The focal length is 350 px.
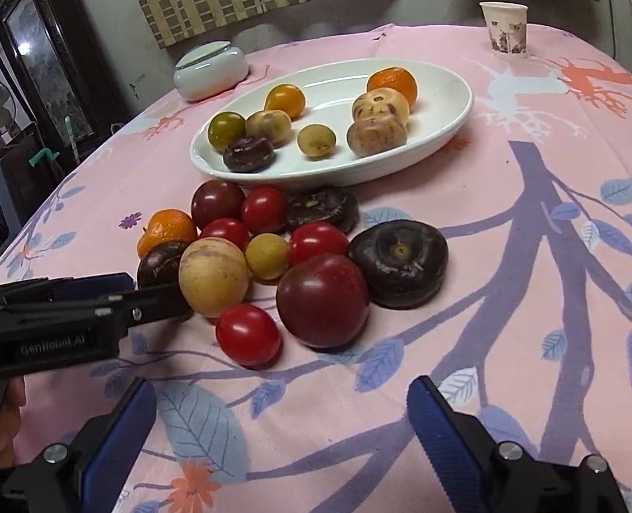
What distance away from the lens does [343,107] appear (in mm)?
331

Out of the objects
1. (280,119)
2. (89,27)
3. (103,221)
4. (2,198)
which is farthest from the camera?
(2,198)

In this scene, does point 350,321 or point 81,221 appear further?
point 81,221

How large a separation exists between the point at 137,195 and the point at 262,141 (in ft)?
0.532

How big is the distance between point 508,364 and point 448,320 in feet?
0.115

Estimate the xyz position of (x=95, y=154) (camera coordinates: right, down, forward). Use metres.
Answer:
(-0.379, -0.190, 0.496)

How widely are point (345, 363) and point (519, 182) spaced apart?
16.9 cm

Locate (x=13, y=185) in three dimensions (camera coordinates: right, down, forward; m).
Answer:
(-1.634, -0.449, 1.320)

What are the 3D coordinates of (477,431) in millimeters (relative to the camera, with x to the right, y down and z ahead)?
(45, 45, 76)

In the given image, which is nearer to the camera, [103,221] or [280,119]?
[280,119]

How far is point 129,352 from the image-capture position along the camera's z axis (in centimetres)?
17.8

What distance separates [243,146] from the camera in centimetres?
26.2

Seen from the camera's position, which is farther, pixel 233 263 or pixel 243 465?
pixel 233 263

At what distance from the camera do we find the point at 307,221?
193mm

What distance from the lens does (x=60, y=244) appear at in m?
0.311

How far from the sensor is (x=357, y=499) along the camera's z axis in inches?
3.97

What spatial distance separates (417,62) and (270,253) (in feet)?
0.922

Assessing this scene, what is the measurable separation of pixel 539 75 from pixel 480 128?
0.187 m

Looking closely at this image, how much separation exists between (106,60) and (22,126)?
771 mm

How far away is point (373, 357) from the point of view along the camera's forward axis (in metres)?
0.144

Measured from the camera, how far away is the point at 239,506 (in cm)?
10.6

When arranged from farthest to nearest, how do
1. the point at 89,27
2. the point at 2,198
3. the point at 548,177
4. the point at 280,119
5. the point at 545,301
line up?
the point at 2,198 → the point at 89,27 → the point at 280,119 → the point at 548,177 → the point at 545,301

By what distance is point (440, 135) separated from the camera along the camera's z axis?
199 mm
